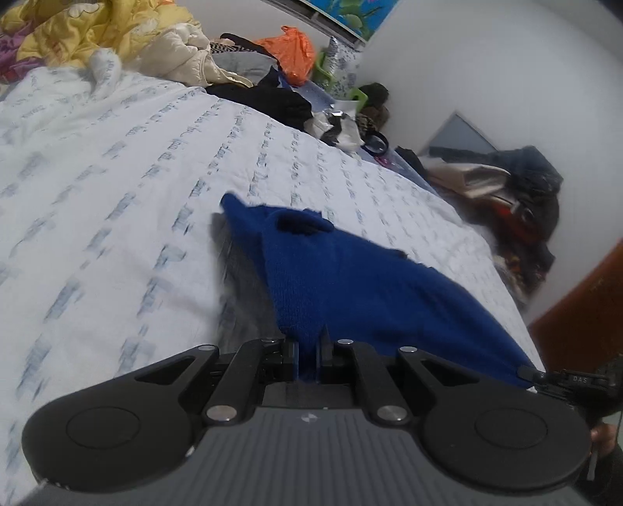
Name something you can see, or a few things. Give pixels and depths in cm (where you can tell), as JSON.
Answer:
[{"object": "blue knitted small garment", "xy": [351, 280]}, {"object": "white script-printed bedsheet", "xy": [117, 195], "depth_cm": 25.5}, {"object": "orange plastic bag", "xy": [294, 53], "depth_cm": 119.5}]

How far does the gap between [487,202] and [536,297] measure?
883mm

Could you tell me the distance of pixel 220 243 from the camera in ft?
0.977

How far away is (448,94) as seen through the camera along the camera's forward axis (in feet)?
6.858

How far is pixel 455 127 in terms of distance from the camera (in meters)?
2.085

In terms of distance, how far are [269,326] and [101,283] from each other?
0.156m

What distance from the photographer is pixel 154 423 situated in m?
0.051

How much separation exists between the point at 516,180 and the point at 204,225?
1.894m

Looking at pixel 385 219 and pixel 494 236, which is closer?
pixel 385 219

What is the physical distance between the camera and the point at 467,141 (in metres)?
1.998

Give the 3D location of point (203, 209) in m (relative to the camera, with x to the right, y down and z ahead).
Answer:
(-0.120, -0.059, 0.316)

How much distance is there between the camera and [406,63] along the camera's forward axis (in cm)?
232.3

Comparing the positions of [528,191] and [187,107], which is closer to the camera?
[187,107]

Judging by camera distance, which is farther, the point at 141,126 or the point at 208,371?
the point at 141,126

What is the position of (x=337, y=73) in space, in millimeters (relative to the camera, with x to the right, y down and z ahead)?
(256, -1591, 2069)

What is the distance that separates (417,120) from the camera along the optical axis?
7.816 feet

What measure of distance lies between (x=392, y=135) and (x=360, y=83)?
627 mm

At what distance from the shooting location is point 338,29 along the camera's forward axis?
186.9cm
